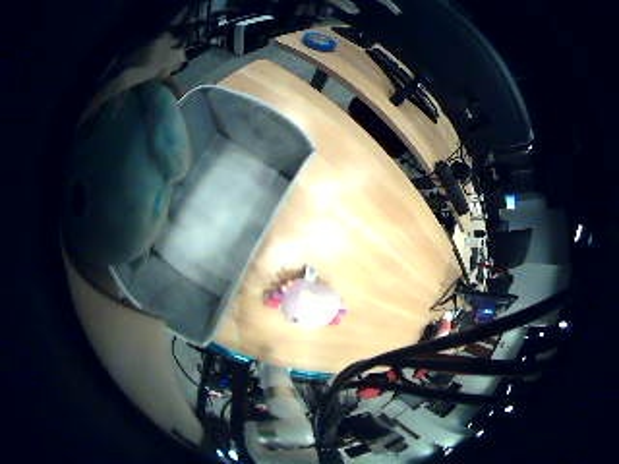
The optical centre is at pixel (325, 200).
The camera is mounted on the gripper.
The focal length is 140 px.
Next: point (345, 159) or point (291, 254), which is closer to the camera? point (291, 254)
Distance from camera to point (316, 225) minus distance to point (260, 198): what is it? Roughly is fine. 6 centimeters
dist point (383, 300) to point (252, 267)? Roughly is fine. 42 centimeters
Figure out whether point (383, 300) or point (252, 184) is nearer the camera. point (252, 184)
